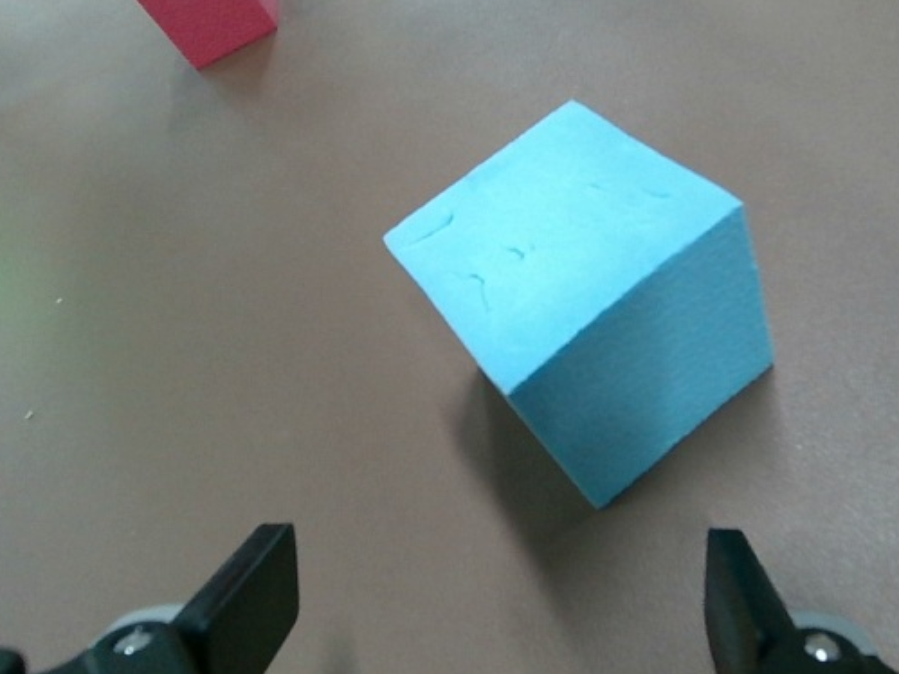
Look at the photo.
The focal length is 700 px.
Homework: given the wrist camera view, must the robot's hand move up or down to point directly at the top blue block? Answer in a sentence. In this camera frame, the fingers aim at the top blue block once they move up.
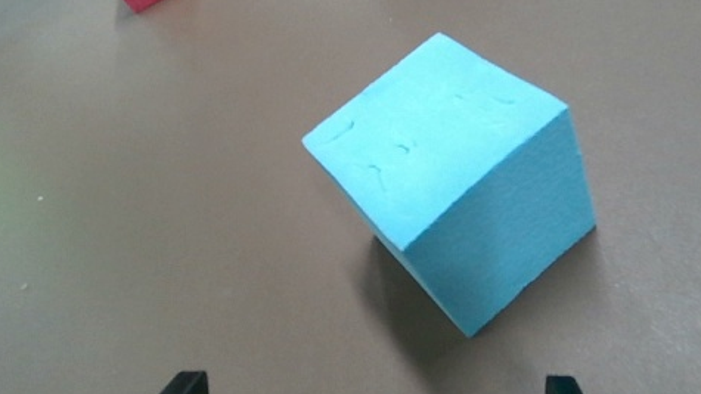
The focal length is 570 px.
Homework: given the wrist camera view, must the robot's hand move up or down to point directly at the top blue block? Answer in a sentence. In this camera frame, the fingers aim at the top blue block once they move up.
